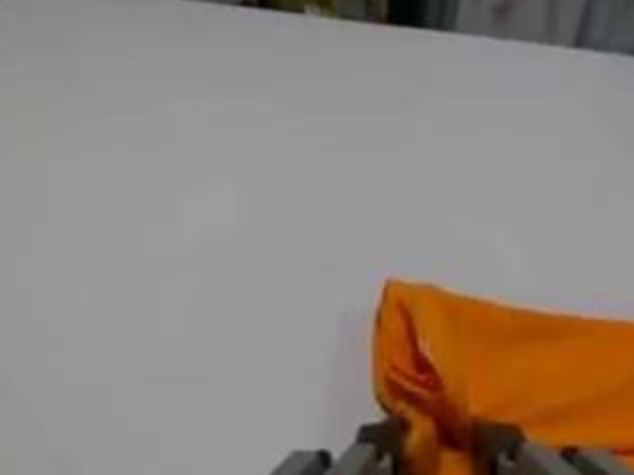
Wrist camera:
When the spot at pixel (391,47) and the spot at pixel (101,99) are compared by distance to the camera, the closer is the spot at pixel (101,99).
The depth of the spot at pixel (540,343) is 26.3 centimetres.
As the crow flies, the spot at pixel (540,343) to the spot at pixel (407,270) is 7.2 centimetres.
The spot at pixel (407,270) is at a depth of 30.7 centimetres.
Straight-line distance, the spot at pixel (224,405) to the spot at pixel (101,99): 27.2 centimetres.
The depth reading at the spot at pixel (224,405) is 23.4 centimetres.
